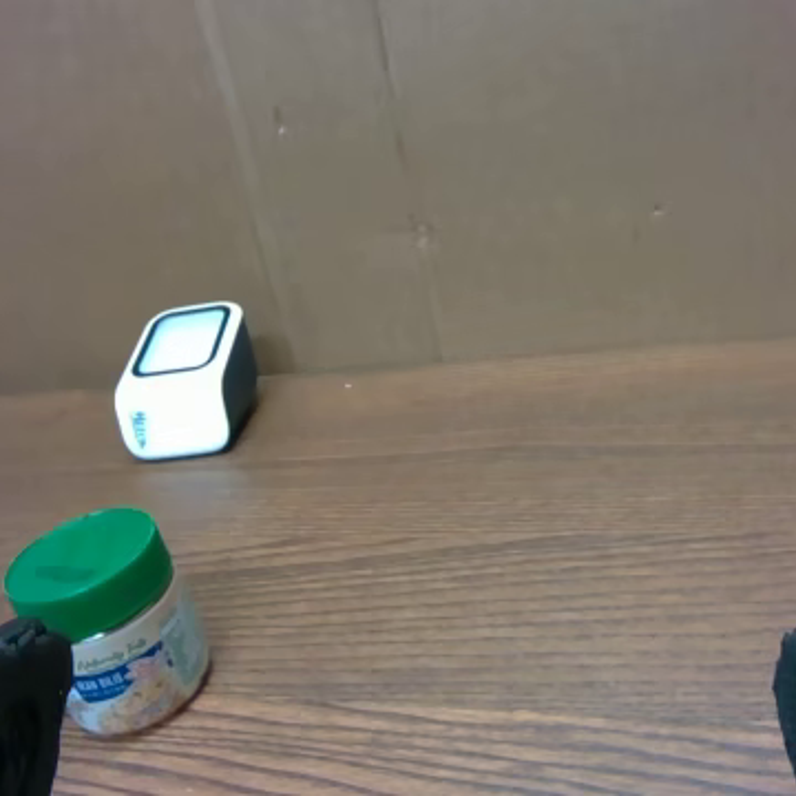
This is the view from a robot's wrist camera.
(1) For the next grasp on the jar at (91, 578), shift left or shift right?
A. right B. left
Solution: B
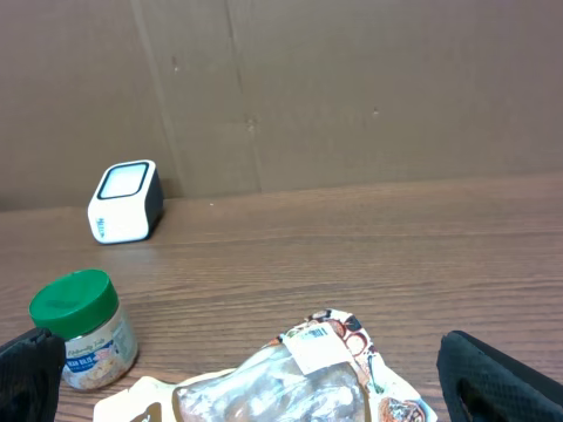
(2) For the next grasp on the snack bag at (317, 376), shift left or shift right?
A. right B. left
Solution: A
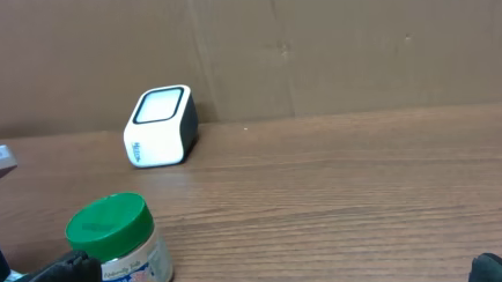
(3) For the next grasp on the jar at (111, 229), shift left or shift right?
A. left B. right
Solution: A
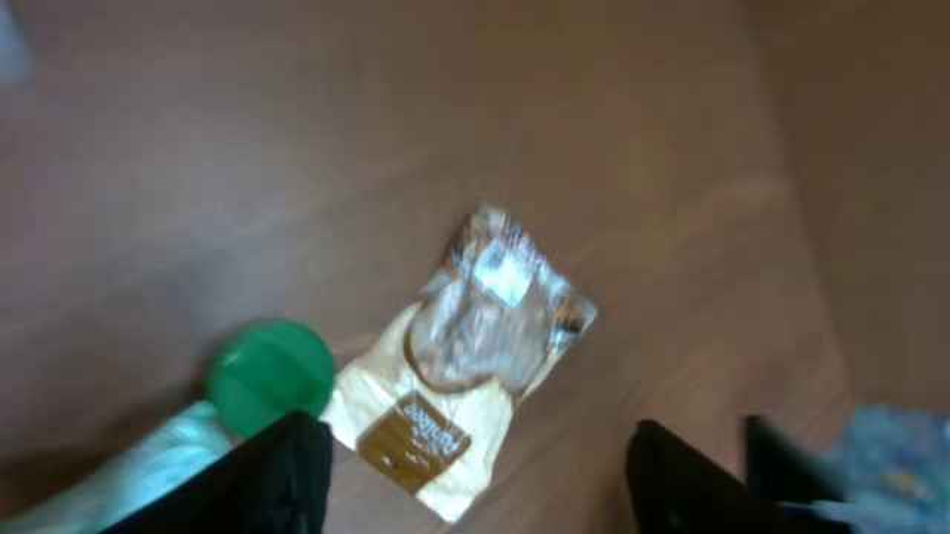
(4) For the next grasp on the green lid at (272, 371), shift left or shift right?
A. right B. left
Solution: B
